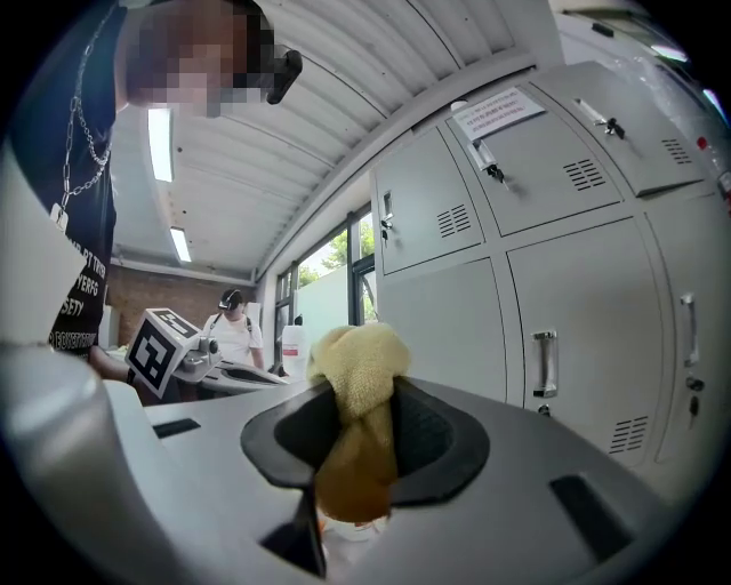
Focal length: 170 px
Question: In three-dimensional space, how far apart are point x=295, y=201 and the cloth at x=359, y=384?
A) 0.2m B) 0.5m C) 2.5m D) 1.2m
Answer: C) 2.5m

Question: For the log: distance between point x=238, y=210 and point x=249, y=290?
A) 1.3m B) 2.7m
Answer: B) 2.7m

Question: Estimate depth: point x=262, y=153.
A) 2.7m B) 1.3m
Answer: B) 1.3m

Question: Point x=295, y=201 — depth?
A) 1.1m B) 2.1m
Answer: B) 2.1m

Question: Estimate the camera's range to point x=280, y=142.
A) 2.0m B) 1.2m C) 3.3m D) 0.8m
Answer: B) 1.2m

Question: I want to know how far point x=422, y=279 is from the camera.
A) 0.4m B) 0.7m
Answer: A) 0.4m

